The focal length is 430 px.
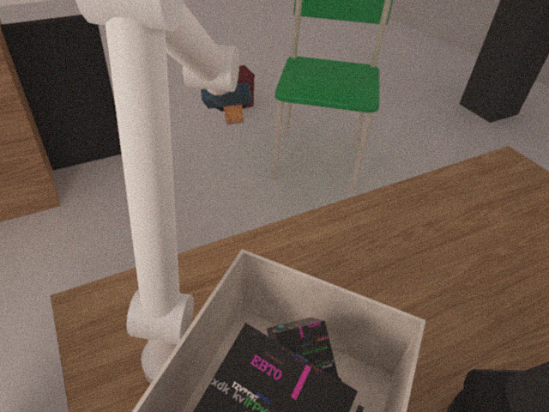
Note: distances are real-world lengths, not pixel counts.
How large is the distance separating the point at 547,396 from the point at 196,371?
0.47 meters

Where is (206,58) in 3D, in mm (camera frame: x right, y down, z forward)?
(-95, -203, 583)

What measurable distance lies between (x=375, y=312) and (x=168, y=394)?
1.072 feet

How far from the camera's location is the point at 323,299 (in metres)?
0.70

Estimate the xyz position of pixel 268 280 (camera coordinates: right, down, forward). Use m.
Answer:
(-0.010, 0.126, 0.725)

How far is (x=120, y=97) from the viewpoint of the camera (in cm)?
42.3

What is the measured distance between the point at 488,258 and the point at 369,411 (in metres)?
0.47

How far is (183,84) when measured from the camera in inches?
109.59

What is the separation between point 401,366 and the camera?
0.68 metres

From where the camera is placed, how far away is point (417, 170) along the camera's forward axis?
7.339 ft

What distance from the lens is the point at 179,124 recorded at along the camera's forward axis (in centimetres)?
242.5

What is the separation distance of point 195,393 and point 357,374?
0.28 m

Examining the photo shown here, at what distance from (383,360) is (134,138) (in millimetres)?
548

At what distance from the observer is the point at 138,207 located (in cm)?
49.2

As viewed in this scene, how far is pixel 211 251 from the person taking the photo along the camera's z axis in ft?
3.04

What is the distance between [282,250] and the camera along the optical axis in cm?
94.3

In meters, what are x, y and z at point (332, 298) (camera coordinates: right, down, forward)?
(0.091, 0.146, 0.684)

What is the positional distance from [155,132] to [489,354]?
708 millimetres
